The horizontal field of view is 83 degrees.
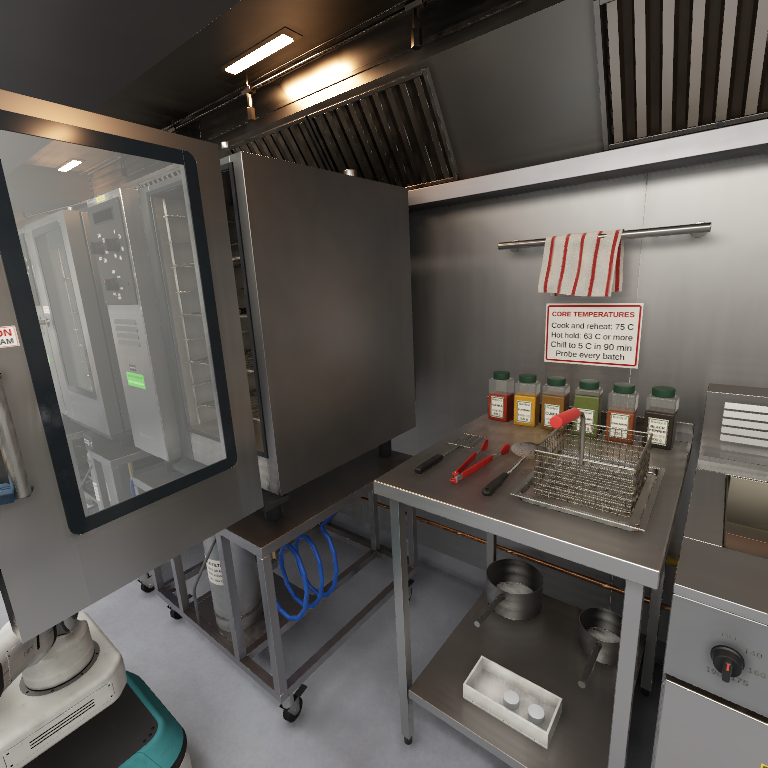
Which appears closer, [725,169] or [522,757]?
[522,757]

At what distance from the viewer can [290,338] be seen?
1.23m

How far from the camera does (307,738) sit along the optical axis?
4.504 ft

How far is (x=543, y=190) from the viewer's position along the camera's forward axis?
1.47m

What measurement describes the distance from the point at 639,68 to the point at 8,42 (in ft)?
5.12

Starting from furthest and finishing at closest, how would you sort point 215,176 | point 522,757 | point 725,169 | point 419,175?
point 419,175
point 725,169
point 522,757
point 215,176

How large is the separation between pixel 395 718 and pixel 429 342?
1373 mm

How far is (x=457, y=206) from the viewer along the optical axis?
5.469 feet

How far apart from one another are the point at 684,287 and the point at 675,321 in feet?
0.33

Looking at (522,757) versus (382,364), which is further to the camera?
(382,364)

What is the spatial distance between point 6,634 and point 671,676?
1.27 meters

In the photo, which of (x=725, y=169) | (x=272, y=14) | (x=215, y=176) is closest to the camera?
(x=215, y=176)

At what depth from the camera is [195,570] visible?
6.382ft

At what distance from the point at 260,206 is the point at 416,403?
1143mm

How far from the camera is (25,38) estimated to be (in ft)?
3.45

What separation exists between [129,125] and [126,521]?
0.80m

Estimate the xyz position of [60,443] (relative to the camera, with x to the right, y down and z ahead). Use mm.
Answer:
(-598, 110, 797)

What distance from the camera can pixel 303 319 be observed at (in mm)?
1262

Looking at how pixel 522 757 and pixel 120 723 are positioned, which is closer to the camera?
pixel 522 757

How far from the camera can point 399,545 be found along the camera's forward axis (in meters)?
1.17

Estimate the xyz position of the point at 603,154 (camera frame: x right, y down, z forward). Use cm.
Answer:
(62.6, -65.5, 123.0)

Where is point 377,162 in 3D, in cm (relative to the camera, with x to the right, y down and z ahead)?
(-2.5, -84.2, 163.9)

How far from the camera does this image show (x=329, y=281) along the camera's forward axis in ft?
4.35
